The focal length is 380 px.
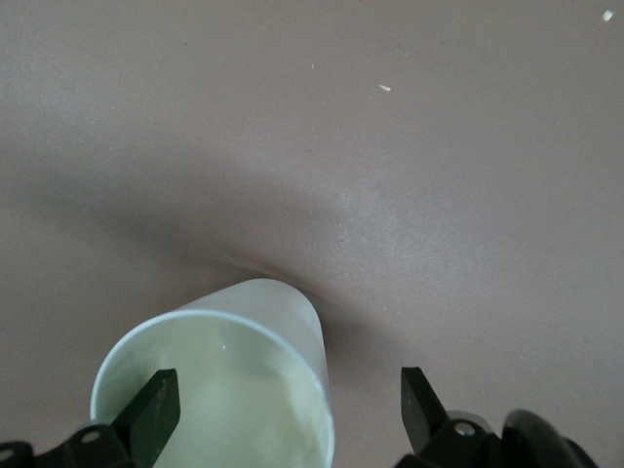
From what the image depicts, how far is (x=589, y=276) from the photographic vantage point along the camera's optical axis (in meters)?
0.205

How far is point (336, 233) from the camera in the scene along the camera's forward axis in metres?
0.197

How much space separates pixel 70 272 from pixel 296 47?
0.163 m

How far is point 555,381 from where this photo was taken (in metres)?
0.206

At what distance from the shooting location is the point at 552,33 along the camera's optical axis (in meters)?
0.200

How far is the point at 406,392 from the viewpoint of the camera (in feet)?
0.456

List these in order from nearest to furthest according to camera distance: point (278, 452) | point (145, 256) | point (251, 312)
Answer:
point (251, 312)
point (278, 452)
point (145, 256)

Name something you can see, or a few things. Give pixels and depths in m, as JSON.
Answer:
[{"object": "wall", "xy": [284, 323], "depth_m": 0.132}]

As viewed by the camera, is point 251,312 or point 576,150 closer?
point 251,312

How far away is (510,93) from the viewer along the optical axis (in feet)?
0.655

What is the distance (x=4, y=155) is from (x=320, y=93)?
16.2cm

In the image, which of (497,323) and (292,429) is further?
(497,323)

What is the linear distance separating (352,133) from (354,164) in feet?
0.053

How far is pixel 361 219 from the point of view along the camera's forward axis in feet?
0.649

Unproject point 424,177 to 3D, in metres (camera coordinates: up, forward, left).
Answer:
(0.030, 0.199, -0.058)

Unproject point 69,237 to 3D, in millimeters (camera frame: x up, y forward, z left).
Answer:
(-1, 190, 124)

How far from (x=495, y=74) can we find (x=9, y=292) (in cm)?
27.6

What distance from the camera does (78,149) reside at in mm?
189
